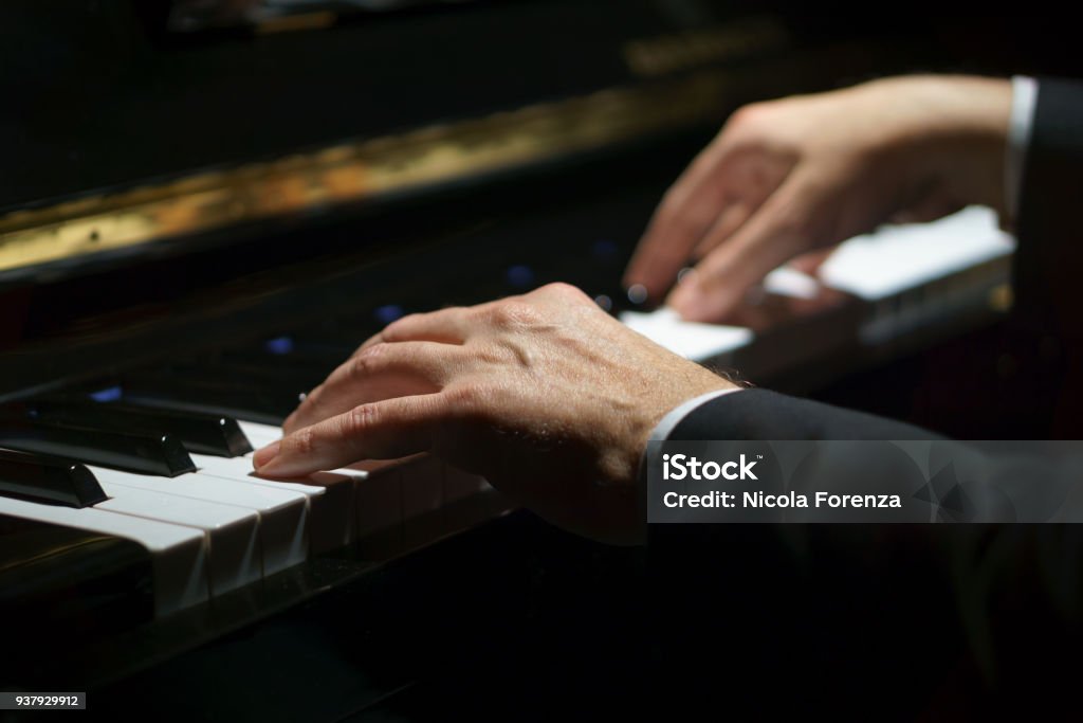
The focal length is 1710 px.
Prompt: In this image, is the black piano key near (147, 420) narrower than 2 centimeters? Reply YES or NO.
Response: YES

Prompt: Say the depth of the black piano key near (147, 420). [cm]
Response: The black piano key near (147, 420) sits about 69.1 centimeters away.

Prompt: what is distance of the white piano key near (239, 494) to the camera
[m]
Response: 0.632 meters or so.

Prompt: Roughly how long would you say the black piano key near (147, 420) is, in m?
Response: Maybe 0.091 meters.

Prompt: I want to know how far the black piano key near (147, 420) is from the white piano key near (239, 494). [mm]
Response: Just about 80 millimeters.

